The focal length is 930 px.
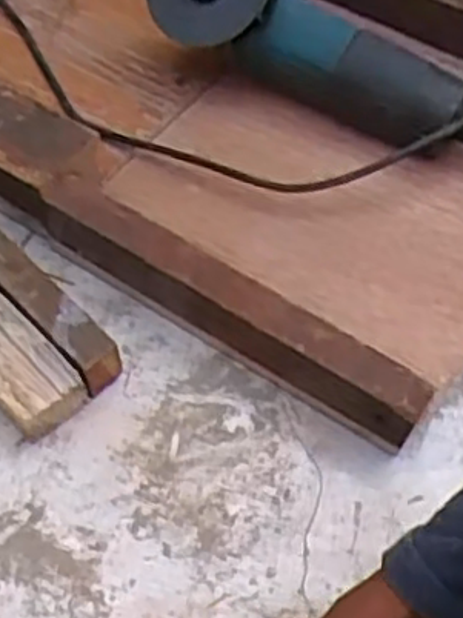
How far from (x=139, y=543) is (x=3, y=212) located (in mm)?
309

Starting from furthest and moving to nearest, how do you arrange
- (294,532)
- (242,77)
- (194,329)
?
(242,77), (194,329), (294,532)

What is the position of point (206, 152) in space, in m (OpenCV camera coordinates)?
(-0.021, -0.122, 0.772)

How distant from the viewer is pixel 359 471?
62.7cm

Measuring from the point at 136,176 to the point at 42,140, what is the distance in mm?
85

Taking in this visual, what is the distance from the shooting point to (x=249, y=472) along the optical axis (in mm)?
621

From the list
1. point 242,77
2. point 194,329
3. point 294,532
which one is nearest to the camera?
point 294,532

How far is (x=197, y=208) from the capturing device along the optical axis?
0.741 metres

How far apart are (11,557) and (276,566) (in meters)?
0.169

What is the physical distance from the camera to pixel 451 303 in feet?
2.319

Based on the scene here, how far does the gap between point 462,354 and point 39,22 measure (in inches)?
19.01

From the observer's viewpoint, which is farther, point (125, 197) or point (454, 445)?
point (125, 197)

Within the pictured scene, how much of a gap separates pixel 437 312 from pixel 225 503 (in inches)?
8.64

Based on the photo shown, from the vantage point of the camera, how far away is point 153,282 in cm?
67.5

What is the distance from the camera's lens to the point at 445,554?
0.404m

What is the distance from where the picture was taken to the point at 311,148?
78.6 cm

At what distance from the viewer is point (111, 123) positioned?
803 millimetres

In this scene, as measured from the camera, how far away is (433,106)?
2.503ft

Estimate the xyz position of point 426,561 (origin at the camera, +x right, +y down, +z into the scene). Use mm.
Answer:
(87, 112, 408)

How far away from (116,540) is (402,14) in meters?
0.555

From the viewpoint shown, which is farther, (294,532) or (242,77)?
(242,77)

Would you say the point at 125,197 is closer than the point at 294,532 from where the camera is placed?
No

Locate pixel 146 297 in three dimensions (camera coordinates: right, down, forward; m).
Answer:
(-0.063, -0.007, 0.698)
